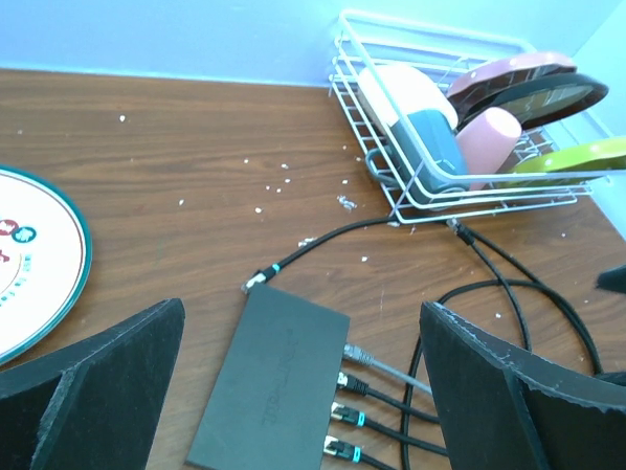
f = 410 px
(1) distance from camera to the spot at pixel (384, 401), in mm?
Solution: 372 millimeters
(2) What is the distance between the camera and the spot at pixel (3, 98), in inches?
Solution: 17 inches
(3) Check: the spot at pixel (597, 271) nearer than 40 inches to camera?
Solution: yes
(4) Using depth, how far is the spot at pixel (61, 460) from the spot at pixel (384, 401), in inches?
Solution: 13 inches
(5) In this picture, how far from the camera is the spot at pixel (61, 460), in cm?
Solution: 8 centimeters
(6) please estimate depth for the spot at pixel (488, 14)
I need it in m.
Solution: 0.64 meters
